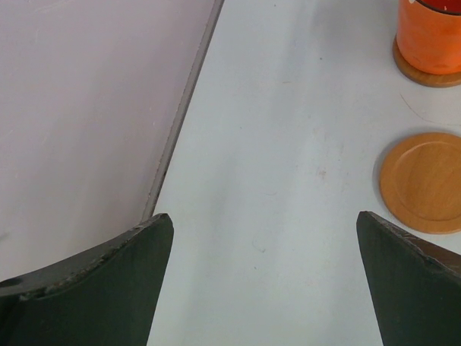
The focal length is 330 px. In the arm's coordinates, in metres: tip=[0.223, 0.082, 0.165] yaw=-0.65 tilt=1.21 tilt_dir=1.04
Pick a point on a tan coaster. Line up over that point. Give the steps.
Tan coaster: pixel (437, 175)
Spot straight below the gripper: (318, 253)
Offset right in the picture: about 0.106 m
Offset up in the picture: about 0.062 m
Picture right, in the arm's axes = (cos(yaw), sin(yaw)) = (cos(-0.65), sin(-0.65)) = (0.796, -0.605)
Picture up, in the arm's axes = (-sin(yaw), cos(yaw)) = (0.605, 0.796)
Move = offset right * picture right + offset up * picture up = 0.106 * (0.796, -0.605) + 0.062 * (0.605, 0.796) = (0.122, -0.015) m
Target = tip + move = (0.223, 0.082) + (0.122, -0.015) = (0.345, 0.067) m
Length of the move = sqrt(0.122^2 + (-0.015)^2) = 0.123 m
Lined up to begin with (within 0.02 m)? 0.123 >= 0.02, so no
